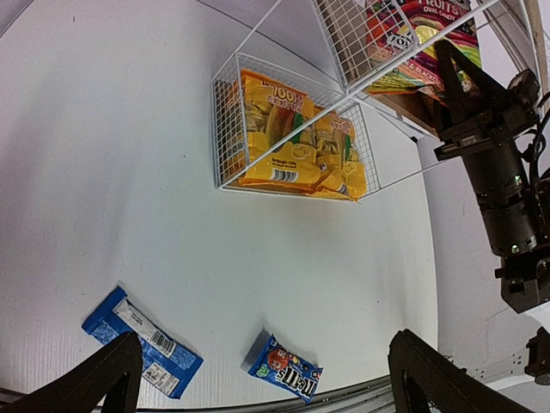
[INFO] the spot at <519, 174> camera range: 19 centimetres.
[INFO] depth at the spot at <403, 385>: 8 centimetres.
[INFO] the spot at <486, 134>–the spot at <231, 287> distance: 34 centimetres.
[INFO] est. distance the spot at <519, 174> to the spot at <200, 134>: 40 centimetres.
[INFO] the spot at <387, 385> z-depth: 49 centimetres.
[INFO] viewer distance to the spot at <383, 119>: 81 centimetres.
